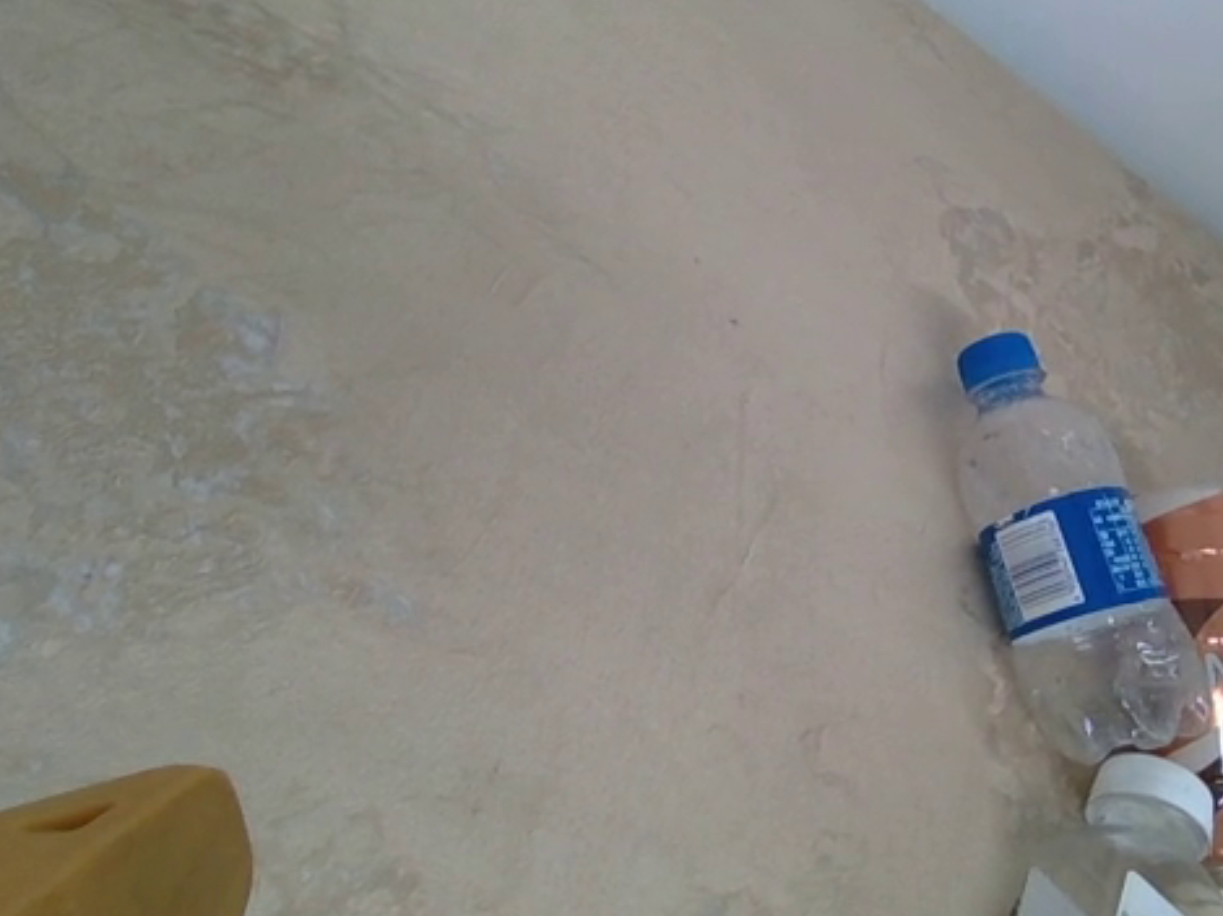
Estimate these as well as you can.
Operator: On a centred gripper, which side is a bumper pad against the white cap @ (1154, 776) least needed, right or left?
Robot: left
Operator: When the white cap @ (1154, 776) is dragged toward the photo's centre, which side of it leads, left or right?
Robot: left
